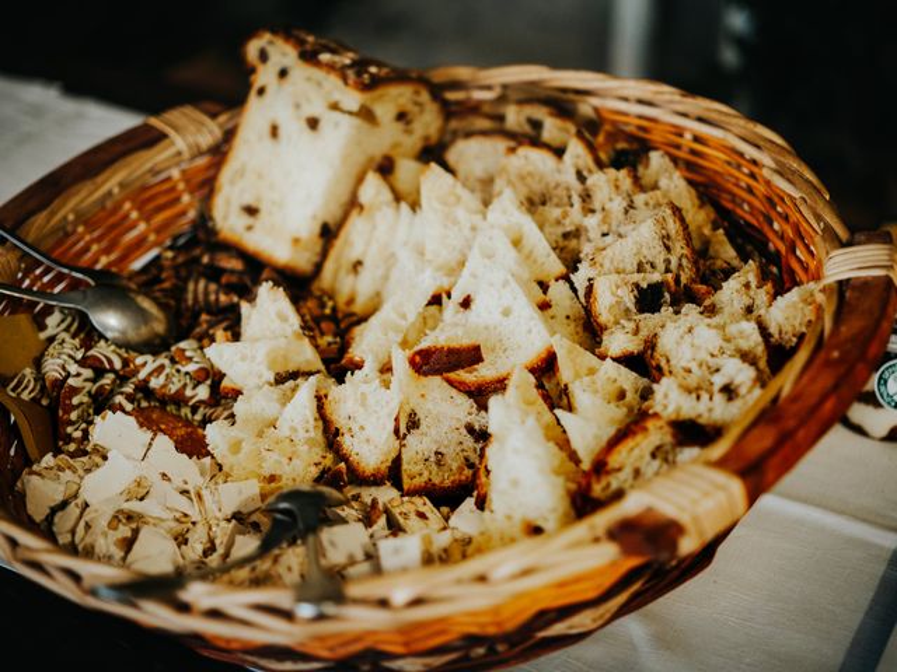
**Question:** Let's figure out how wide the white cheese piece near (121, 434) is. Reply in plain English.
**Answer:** I'd say 0.7 inches.

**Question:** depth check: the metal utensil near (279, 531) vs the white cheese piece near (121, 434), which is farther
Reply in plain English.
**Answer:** The white cheese piece, it's more distant.

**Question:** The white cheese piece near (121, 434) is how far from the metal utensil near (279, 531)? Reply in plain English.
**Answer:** roughly 5.3 inches

